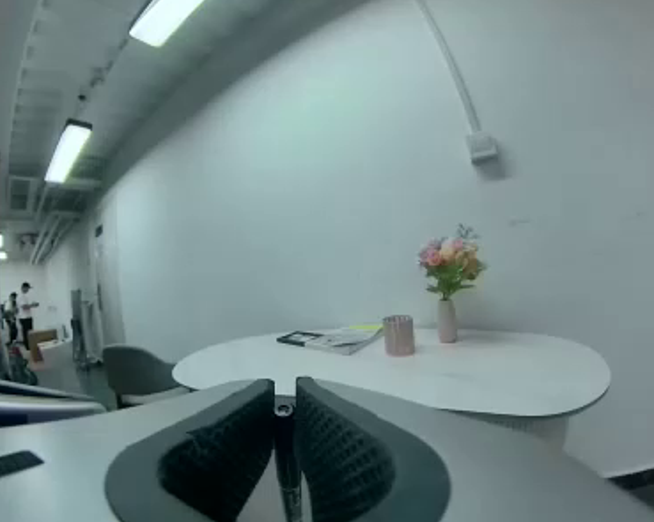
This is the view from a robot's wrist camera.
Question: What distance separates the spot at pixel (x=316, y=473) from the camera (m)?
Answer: 0.09

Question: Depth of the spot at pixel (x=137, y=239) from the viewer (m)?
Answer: 2.11

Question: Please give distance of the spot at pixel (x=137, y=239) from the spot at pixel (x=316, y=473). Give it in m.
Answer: 2.68

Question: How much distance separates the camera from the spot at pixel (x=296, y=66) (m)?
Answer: 1.24

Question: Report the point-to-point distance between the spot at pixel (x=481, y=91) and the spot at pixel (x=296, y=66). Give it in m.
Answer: 0.93

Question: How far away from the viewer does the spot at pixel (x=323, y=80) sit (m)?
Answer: 1.17

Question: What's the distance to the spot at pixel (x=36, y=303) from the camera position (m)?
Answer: 3.59

